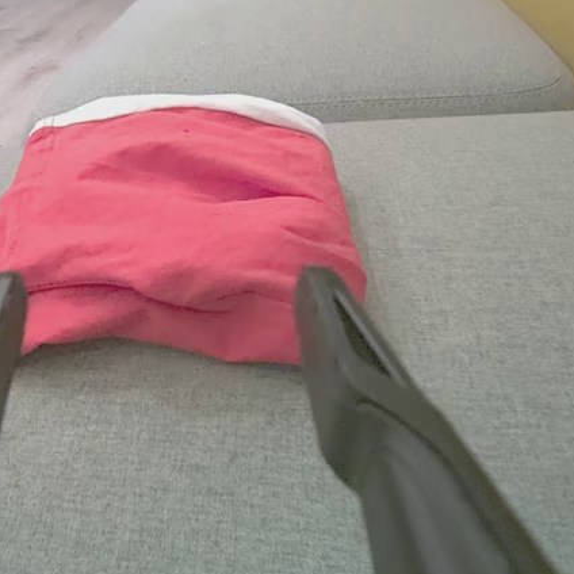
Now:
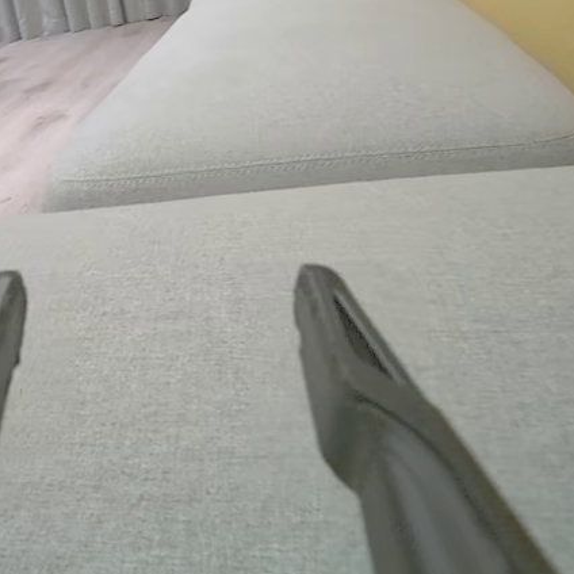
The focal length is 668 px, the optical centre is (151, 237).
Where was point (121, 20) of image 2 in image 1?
out of view
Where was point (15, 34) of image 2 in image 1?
out of view
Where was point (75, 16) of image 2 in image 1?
out of view
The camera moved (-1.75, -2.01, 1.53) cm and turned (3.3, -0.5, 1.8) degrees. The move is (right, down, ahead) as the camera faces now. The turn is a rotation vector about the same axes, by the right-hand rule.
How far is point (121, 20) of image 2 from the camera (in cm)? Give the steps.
In image 1: out of view, so can't triangulate
Estimated depth ≈ 371.1 cm
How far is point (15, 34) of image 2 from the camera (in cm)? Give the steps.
In image 1: out of view, so can't triangulate
Estimated depth ≈ 386.5 cm
